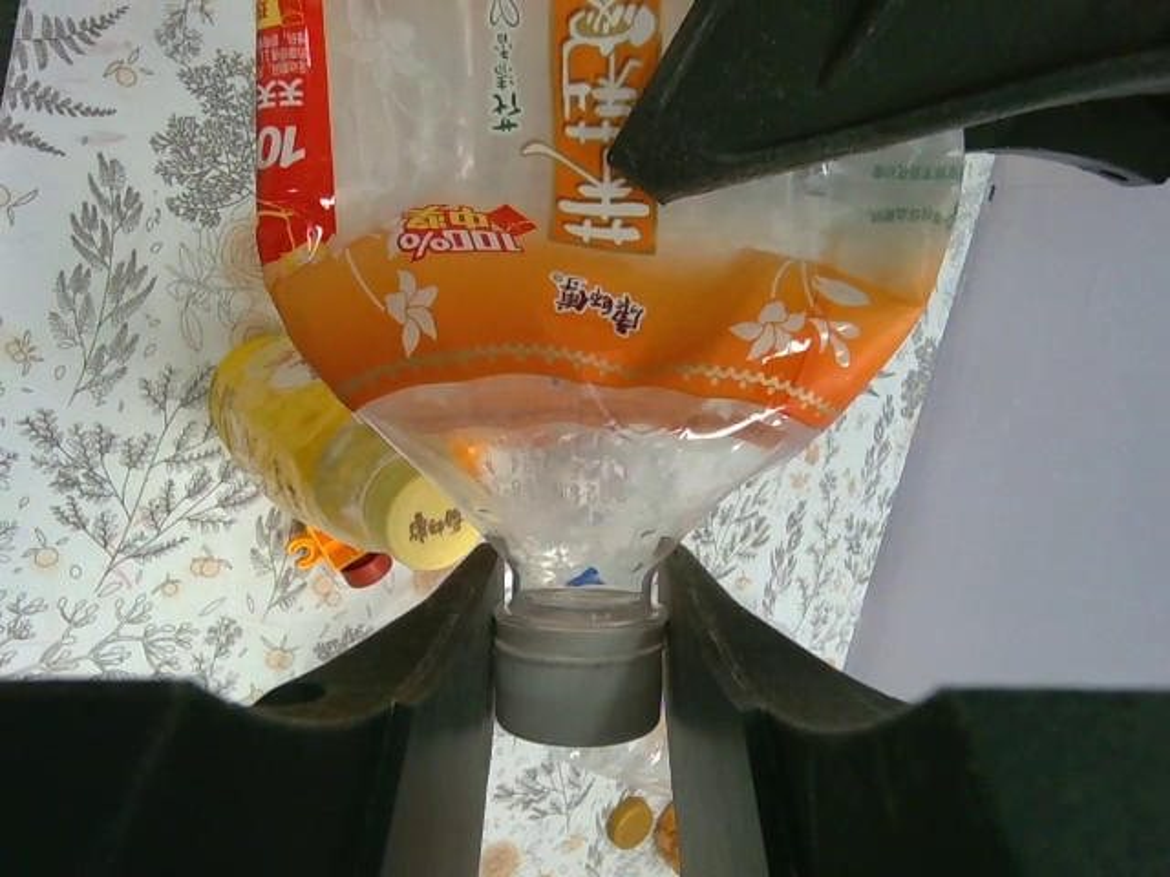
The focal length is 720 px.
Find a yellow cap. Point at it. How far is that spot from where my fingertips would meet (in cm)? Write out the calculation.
Where the fingertips would meet: at (579, 539), depth ≈ 14.9 cm
Yellow cap: at (631, 821), depth ≈ 57.6 cm
Ahead = object depth - fingertip depth = 57.6 - 14.9 = 42.7 cm
Right of the fingertips ≈ 3.8 cm
Down from the fingertips ≈ 28.3 cm
Distance = √(ahead² + right² + down²) = √(42.7² + 3.8² + 28.3²) = 51.4 cm
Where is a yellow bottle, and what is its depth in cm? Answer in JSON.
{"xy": [315, 457], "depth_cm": 22.1}
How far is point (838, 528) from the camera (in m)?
0.662
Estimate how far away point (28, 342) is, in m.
0.310
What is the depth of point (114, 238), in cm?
31.9
